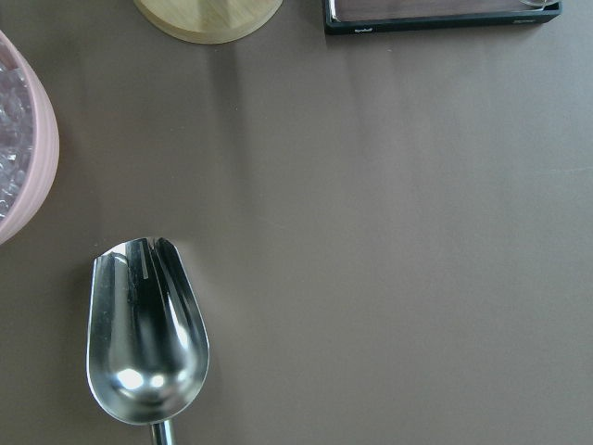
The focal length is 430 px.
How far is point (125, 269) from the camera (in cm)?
36.0
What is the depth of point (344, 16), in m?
0.381
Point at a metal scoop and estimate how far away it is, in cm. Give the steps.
Position in the image: (146, 342)
Edges: (145, 423), (152, 238)
Size in the image = √((152 - 145)² + (423 - 238)²) = 185 px
Actual size ≈ 14.8 cm
Distance = focal length · actual size / size in the image = 430 · 14.8 / 185 = 34.4 cm
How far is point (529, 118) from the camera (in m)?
0.393
